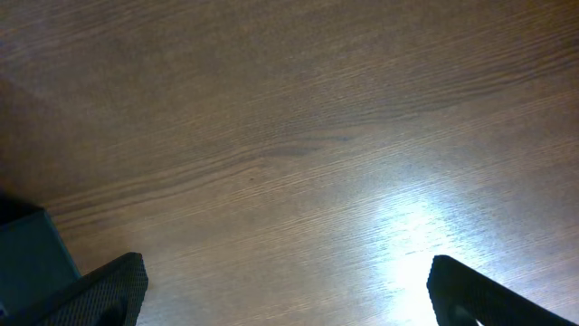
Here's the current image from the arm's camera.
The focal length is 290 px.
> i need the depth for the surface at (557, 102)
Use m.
~0.317 meters
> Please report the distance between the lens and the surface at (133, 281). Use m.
~0.088 meters
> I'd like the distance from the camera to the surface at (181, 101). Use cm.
~30.3 centimeters
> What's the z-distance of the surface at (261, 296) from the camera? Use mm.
~349 millimeters
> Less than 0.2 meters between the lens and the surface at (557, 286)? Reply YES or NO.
NO
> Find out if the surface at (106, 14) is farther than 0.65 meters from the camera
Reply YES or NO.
NO
